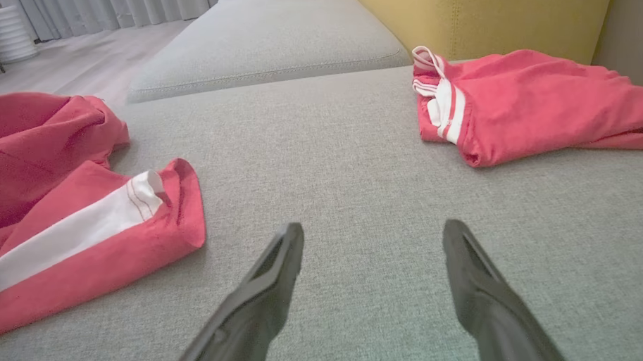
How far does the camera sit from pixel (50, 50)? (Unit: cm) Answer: 324.7 cm.
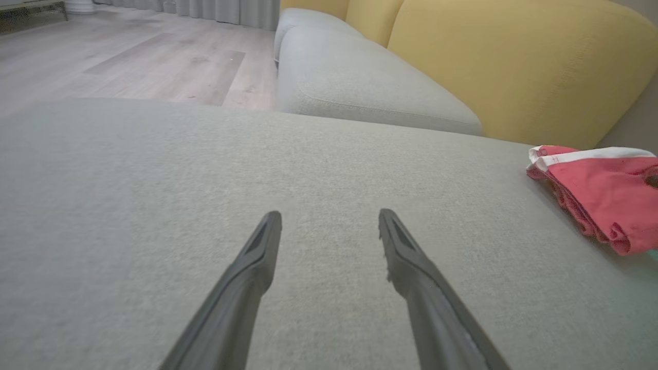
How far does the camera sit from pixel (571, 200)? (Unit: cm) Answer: 28.6 cm.
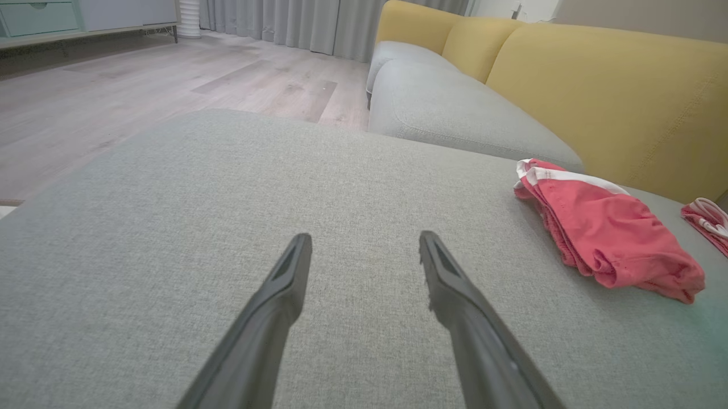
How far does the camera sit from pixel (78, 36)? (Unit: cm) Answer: 156.4 cm.
